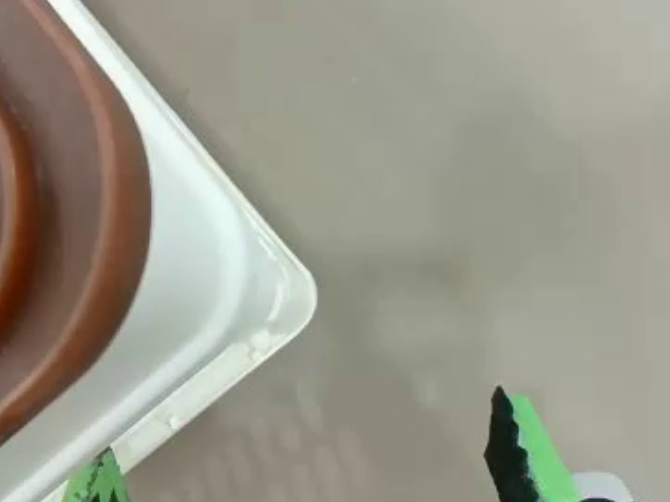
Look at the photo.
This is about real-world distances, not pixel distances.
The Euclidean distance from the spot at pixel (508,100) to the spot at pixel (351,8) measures 2.8 inches.
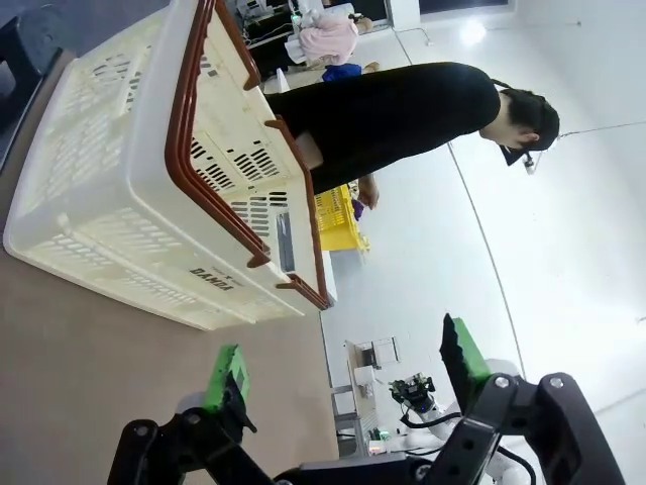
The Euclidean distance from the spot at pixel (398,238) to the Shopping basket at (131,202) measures 192.6 inches.
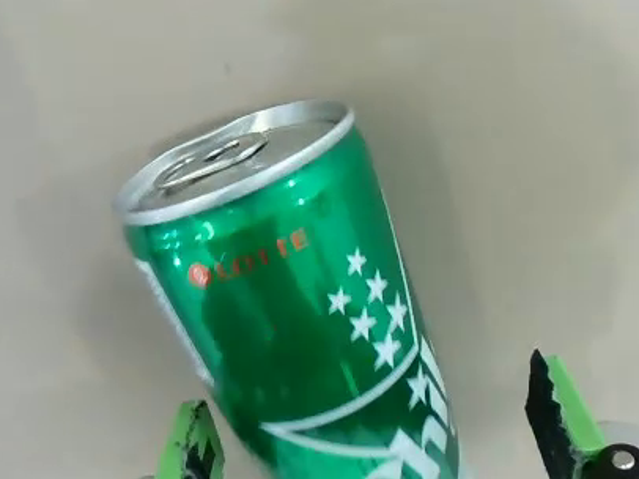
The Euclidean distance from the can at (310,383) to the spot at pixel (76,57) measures 3.6 inches.
